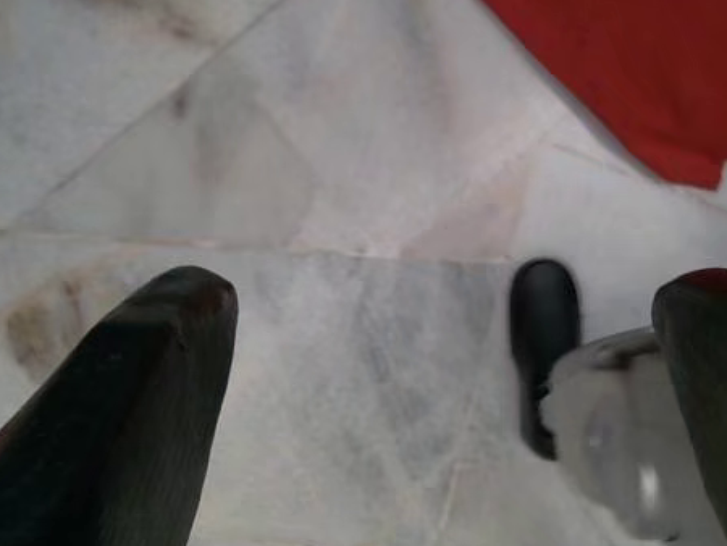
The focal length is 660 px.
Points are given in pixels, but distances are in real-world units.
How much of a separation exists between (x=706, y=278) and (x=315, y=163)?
583mm

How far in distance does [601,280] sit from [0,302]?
0.629 m

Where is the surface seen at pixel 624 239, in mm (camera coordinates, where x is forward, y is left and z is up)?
(613, -251, 32)

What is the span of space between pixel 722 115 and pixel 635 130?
7.9 cm

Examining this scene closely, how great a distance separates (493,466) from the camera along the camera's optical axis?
64.9 cm

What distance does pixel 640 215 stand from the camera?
1.996 feet

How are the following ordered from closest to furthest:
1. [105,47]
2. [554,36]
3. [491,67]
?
[554,36] → [491,67] → [105,47]

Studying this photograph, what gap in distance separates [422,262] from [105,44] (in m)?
0.394

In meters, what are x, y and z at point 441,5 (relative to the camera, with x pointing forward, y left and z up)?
(0.611, -0.075, 0.257)

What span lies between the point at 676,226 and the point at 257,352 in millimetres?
433

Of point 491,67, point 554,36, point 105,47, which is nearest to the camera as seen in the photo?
point 554,36

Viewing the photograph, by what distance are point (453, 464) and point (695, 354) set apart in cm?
59.8

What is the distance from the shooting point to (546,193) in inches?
24.32

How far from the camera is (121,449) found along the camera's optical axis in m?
0.063

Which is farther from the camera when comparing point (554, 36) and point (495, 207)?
point (495, 207)

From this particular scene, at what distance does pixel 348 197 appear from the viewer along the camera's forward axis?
2.139ft

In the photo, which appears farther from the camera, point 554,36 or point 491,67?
point 491,67

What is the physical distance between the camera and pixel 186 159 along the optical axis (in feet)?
2.208

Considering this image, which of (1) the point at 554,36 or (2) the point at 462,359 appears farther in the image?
(2) the point at 462,359

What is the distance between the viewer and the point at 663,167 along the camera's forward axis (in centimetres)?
57.7

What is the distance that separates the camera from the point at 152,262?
2.259 feet

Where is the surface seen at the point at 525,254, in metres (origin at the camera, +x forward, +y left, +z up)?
(0.627, -0.158, 0.019)

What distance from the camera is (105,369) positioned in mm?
69
